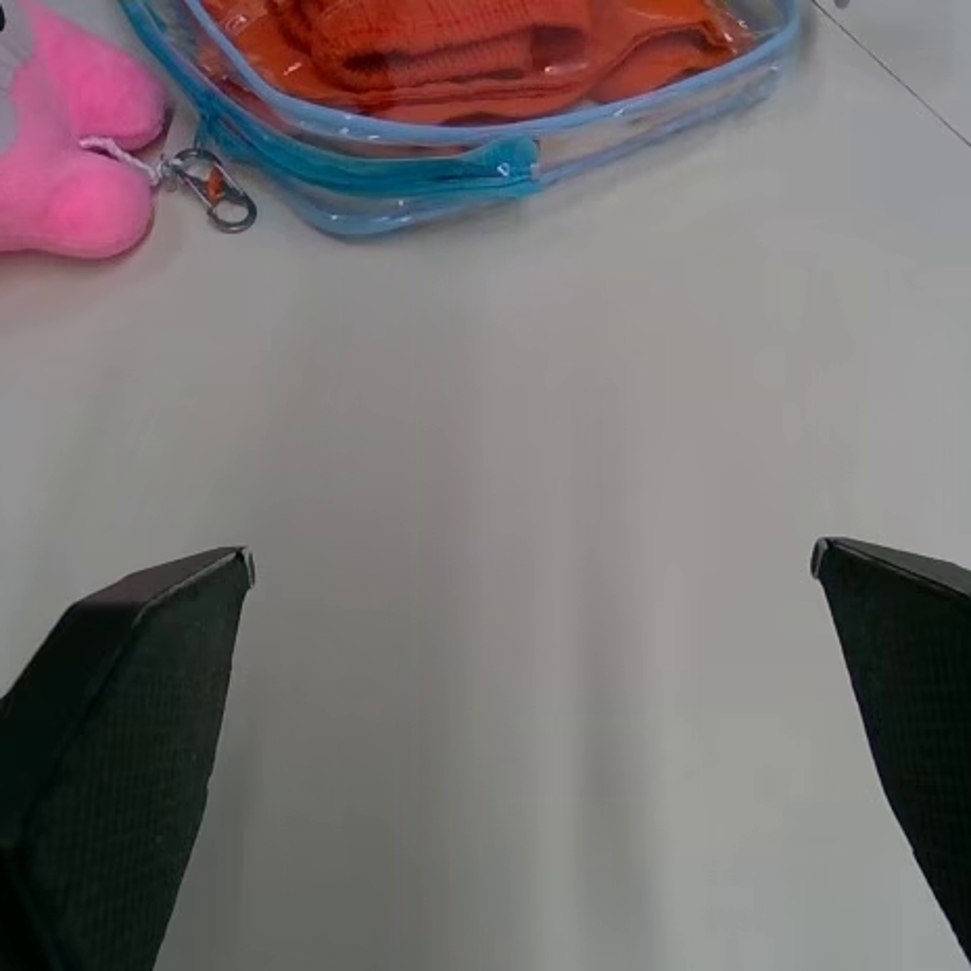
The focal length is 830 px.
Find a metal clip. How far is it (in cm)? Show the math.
Pixel: (193, 168)
Opposite edges: (174, 155), (251, 222)
Apparent size = sqrt((251 - 174)^2 + (222 - 155)^2) = 102 px
Actual size: about 3.2 cm
Depth = focal length * actual size / apparent size = 830 * 3.2 / 102 = 26.0 cm
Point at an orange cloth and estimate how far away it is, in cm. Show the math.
Pixel: (481, 61)
Opposite edges: (249, 61), (725, 61)
Apparent size = 725 - 249 = 476 px
Actual size: about 16.3 cm
Depth = focal length * actual size / apparent size = 830 * 16.3 / 476 = 28.4 cm
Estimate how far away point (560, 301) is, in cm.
26.0
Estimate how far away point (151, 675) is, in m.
0.073
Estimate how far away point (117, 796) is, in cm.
6.6
